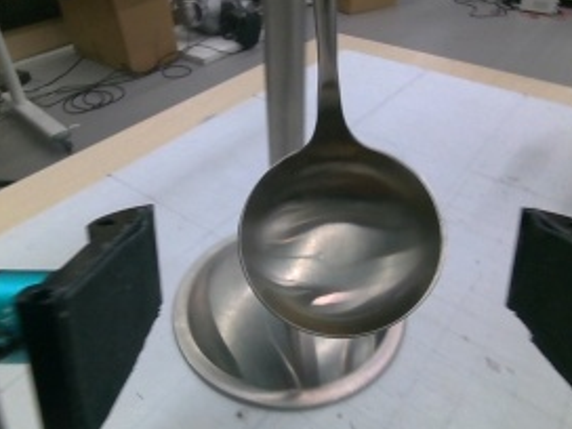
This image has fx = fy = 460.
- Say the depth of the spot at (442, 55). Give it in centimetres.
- 226.7 cm
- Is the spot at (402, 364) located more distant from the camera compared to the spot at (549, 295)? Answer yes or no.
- Yes
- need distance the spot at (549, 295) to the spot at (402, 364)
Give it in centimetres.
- 19.0 cm
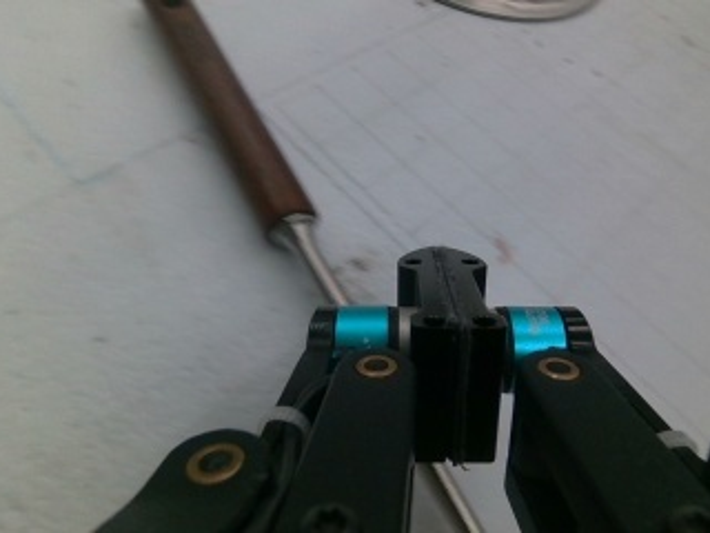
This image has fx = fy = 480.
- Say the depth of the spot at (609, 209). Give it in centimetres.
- 17.4 cm
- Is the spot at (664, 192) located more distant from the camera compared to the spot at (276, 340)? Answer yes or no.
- Yes
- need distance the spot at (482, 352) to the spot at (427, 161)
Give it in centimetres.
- 11.3 cm
